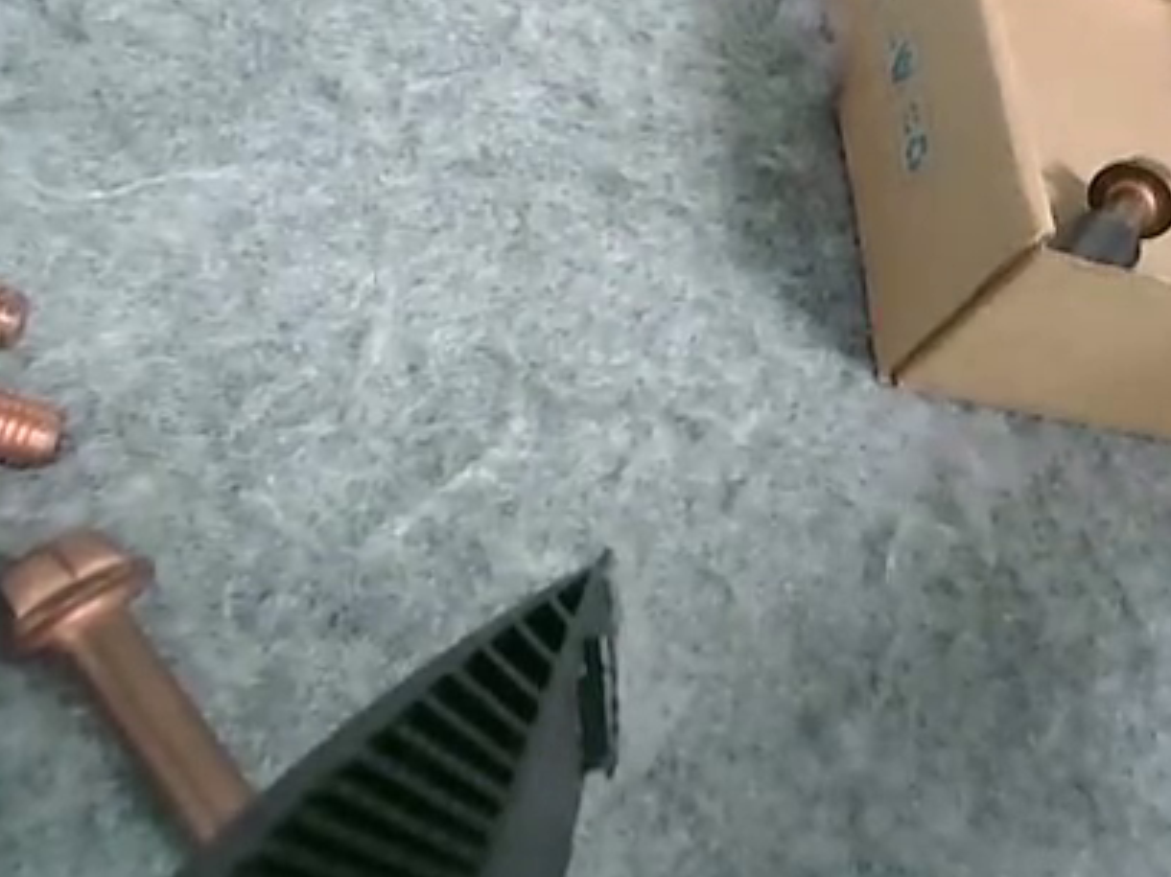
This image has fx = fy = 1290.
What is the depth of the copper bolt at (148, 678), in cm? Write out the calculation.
True size ≈ 3.8 cm
Edges: (27, 555), (240, 772)
Apparent size = √((240 − 27)² + (772 − 555)²) = 304 px
Depth = focal length × true size / apparent size = 1290 × 3.8 / 304 = 16.1 cm
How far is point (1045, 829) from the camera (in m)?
0.219
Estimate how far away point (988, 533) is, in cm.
24.7
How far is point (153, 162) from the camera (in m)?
0.211
